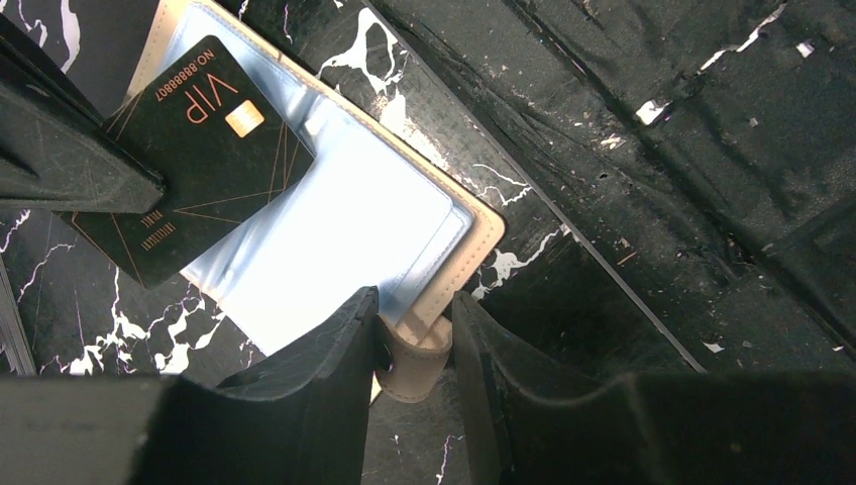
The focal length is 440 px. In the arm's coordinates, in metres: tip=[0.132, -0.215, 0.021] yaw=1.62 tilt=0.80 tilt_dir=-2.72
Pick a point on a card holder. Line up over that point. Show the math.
Card holder: pixel (417, 332)
Where the gripper would land: (417, 295)
Error right in the image ≈ 0.000 m
Error up in the image ≈ -0.014 m
Image right, in the arm's axes = (cos(yaw), sin(yaw)) = (cos(1.62), sin(1.62)) = (-0.049, 0.999)
Image up, in the arm's axes = (-sin(yaw), cos(yaw)) = (-0.999, -0.049)
Move = error right × image right + error up × image up = 0.000 × (-0.049, 0.999) + (-0.014) × (-0.999, -0.049) = (0.014, 0.001) m
Goal = tip + move = (0.132, -0.215) + (0.014, 0.001) = (0.146, -0.214) m
Length of the move = √(0.014² + 0.001²) = 0.014 m
Lined up already (within 0.02 m)? 0.014 < 0.02, so yes
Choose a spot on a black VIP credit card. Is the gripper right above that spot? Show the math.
Black VIP credit card: pixel (200, 126)
Where the gripper would land: (417, 295)
Error right in the image ≈ -0.071 m
Error up in the image ≈ 0.058 m
Image right, in the arm's axes = (cos(yaw), sin(yaw)) = (cos(1.62), sin(1.62)) = (-0.049, 0.999)
Image up, in the arm's axes = (-sin(yaw), cos(yaw)) = (-0.999, -0.049)
Move = error right × image right + error up × image up = -0.071 × (-0.049, 0.999) + 0.058 × (-0.999, -0.049) = (-0.054, -0.074) m
Goal = tip + move = (0.132, -0.215) + (-0.054, -0.074) = (0.078, -0.289) m
Length of the move = √((-0.054)² + (-0.074)²) = 0.092 m
Lined up (within 0.02 m)? 0.092 ≥ 0.02, so no
